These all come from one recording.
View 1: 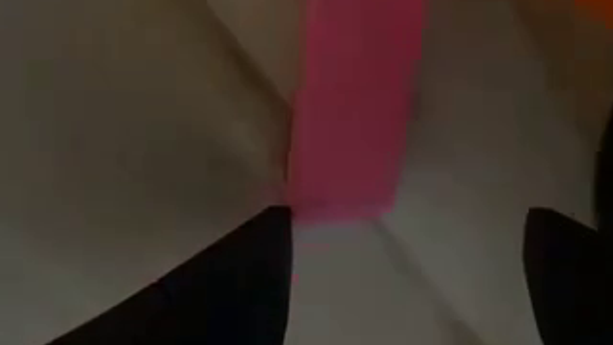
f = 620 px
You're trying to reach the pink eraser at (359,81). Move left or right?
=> left
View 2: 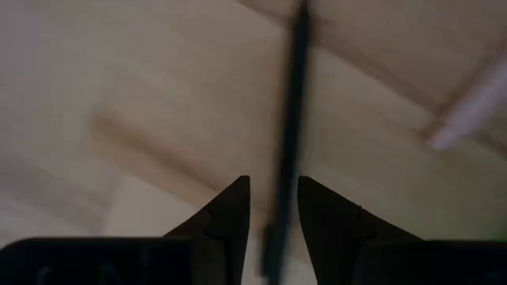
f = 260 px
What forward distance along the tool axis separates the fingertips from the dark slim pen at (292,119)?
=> 15 millimetres
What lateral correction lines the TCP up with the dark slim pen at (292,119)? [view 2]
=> 6 millimetres to the right
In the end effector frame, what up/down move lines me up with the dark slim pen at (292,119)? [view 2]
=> 27 millimetres up
